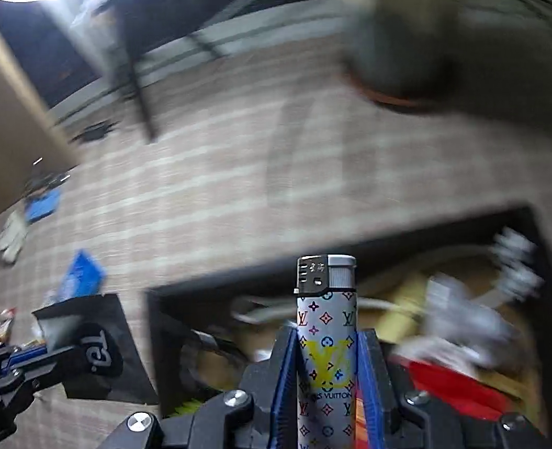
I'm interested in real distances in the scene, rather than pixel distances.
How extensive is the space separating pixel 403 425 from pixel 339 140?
34.1 cm

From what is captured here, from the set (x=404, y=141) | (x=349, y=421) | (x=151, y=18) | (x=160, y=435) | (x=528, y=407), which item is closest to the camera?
(x=160, y=435)

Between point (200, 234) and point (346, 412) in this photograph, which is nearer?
point (346, 412)

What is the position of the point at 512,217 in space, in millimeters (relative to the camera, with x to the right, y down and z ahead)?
(221, -12, 245)

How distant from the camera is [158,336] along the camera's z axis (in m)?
0.291

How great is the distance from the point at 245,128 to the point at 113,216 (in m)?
0.215

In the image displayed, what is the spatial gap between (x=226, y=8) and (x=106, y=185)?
33.4cm

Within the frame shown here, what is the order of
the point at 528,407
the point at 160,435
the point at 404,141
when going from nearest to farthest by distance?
1. the point at 160,435
2. the point at 528,407
3. the point at 404,141

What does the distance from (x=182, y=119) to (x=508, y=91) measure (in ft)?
1.555

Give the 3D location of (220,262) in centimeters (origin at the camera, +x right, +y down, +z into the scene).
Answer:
(-6.0, 4.0, 34.3)

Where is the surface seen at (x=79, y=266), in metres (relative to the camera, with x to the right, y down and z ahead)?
(-0.281, 0.051, 0.393)

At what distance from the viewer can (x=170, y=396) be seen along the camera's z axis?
0.878ft

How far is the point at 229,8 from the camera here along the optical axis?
1.446 ft

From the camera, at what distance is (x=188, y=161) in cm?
40.9

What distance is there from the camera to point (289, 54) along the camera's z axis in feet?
1.474

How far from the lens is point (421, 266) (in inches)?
11.12

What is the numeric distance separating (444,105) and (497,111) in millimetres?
78

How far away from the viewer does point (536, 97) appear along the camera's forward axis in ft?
1.088

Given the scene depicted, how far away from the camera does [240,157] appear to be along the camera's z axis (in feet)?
1.278

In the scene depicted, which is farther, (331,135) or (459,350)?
(331,135)

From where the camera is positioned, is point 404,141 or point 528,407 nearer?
point 528,407

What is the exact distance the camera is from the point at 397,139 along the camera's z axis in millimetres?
351

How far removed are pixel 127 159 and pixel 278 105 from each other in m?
0.236
